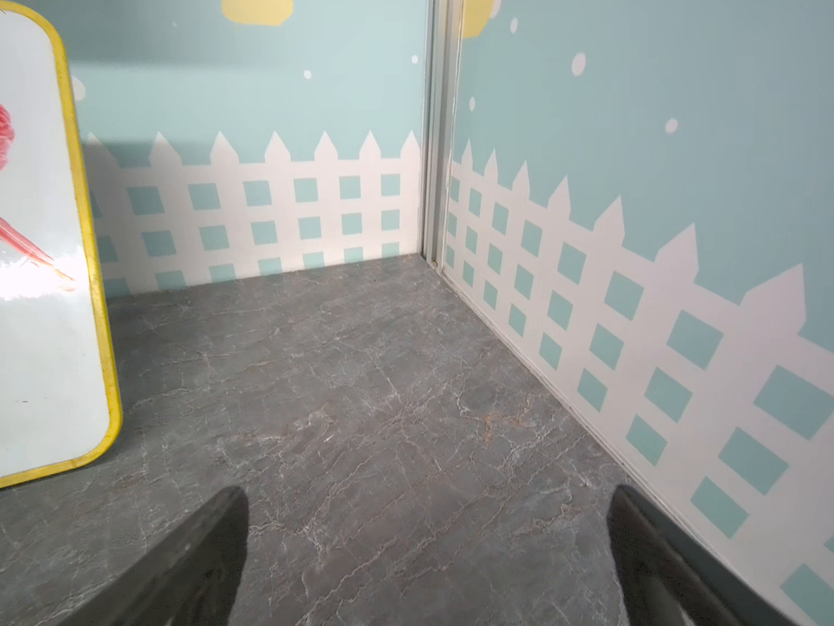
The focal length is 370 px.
What's the forward offset of the whiteboard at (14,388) from the fingertips along the tool axis?
(A) 117 mm
(B) 167 mm
A
Do I correct left or right to get aligned with the whiteboard?
(A) left
(B) right
A
